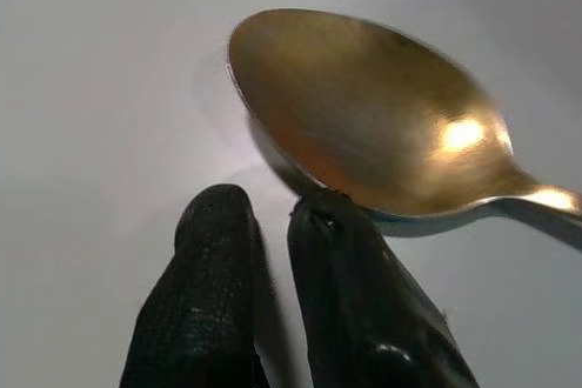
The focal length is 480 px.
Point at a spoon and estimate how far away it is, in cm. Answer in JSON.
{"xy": [379, 118], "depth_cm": 11.3}
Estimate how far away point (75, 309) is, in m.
0.103
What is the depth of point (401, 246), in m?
0.101
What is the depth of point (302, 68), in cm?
11.9
